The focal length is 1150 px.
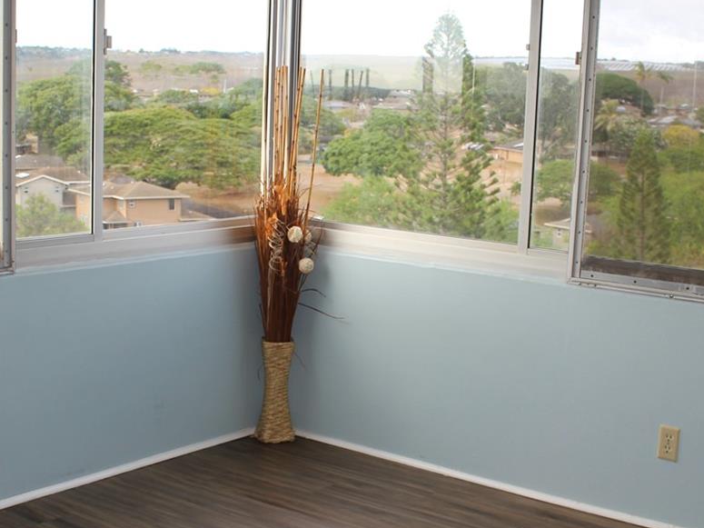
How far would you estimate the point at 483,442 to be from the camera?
14.3 ft

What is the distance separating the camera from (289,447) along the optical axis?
4712 millimetres

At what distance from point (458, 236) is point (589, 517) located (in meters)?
1.17

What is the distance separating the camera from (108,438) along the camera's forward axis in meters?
4.26

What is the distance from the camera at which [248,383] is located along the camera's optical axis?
15.8ft

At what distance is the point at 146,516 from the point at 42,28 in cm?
170

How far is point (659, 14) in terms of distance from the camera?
12.7 feet

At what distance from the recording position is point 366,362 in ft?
15.3

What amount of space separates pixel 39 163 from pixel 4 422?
90cm

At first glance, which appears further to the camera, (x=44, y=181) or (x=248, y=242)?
(x=248, y=242)

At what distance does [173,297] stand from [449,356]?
109 cm

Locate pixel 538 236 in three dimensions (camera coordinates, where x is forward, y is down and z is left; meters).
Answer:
(4.25, -0.10, -0.68)

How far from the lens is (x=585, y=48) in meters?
4.02

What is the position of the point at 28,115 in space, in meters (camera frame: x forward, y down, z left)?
(3.94, -0.50, 1.10)

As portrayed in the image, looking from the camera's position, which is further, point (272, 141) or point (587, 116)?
point (272, 141)

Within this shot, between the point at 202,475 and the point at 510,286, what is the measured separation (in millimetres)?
1353

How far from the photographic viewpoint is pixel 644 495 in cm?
400

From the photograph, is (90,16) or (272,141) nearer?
(90,16)

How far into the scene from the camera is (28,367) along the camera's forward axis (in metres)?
3.95

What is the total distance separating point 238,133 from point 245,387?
1.06 meters

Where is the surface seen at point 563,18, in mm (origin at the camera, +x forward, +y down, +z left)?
(4102, -861, -743)
